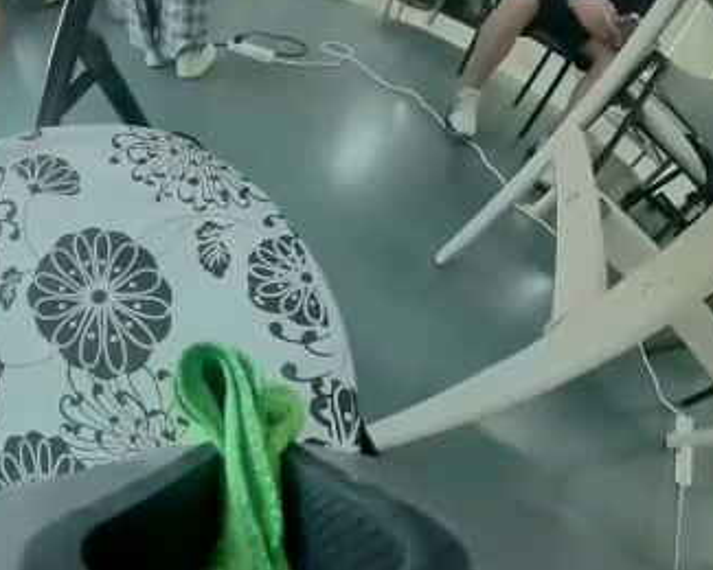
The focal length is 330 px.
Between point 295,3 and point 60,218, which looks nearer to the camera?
point 60,218

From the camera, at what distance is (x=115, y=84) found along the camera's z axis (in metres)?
0.198

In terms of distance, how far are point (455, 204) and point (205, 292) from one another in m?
0.901

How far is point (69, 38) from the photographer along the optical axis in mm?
145

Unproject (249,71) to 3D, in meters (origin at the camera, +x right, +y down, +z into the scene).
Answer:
(-0.341, -0.775, 1.024)

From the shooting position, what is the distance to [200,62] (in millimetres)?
914

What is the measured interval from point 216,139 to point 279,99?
0.301 m

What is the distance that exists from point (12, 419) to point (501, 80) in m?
2.263

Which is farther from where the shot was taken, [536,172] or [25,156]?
[536,172]

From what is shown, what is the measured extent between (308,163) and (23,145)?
742 millimetres

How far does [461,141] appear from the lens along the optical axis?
1.172 metres

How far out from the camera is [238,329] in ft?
0.562

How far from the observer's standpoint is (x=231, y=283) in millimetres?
181

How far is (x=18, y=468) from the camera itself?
0.096 meters

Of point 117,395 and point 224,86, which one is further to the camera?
point 224,86

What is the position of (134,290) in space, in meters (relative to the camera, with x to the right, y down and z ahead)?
(-0.126, 0.003, 0.161)

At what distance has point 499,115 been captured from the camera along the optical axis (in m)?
1.428
